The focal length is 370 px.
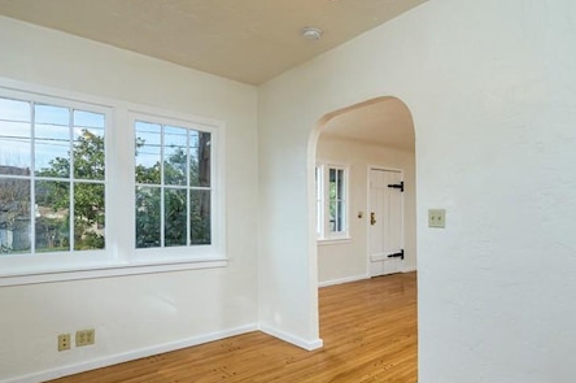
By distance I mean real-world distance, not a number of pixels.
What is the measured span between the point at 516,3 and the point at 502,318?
1677 millimetres

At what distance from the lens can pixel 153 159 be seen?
11.2 ft

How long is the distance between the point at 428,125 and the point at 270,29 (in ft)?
4.31

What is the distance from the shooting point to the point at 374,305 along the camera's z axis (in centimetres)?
455

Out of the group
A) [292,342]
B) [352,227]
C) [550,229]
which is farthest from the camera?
[352,227]

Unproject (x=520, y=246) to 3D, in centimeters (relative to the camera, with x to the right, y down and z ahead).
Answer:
(122, 29, 180)

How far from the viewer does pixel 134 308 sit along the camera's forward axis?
3181 mm

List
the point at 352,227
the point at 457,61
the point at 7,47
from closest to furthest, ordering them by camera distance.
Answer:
the point at 457,61 → the point at 7,47 → the point at 352,227

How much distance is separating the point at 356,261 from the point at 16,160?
487cm

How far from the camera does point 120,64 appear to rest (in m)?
3.23

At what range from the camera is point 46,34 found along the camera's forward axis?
295cm

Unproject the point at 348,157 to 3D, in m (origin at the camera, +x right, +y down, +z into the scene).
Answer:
(1.06, -0.56, 6.30)

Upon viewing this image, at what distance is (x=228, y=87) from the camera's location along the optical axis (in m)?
3.76

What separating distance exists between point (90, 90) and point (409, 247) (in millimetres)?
5985

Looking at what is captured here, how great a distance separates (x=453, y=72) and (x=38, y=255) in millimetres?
3090

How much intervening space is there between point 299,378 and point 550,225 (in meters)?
1.94

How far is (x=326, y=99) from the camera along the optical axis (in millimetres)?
3049

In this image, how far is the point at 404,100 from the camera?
241 cm

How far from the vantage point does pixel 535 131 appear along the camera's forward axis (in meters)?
1.77

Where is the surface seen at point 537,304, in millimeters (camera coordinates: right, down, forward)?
(1274, 575, 1719)

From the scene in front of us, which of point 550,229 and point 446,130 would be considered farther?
point 446,130

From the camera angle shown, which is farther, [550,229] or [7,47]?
[7,47]

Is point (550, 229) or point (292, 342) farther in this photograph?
point (292, 342)
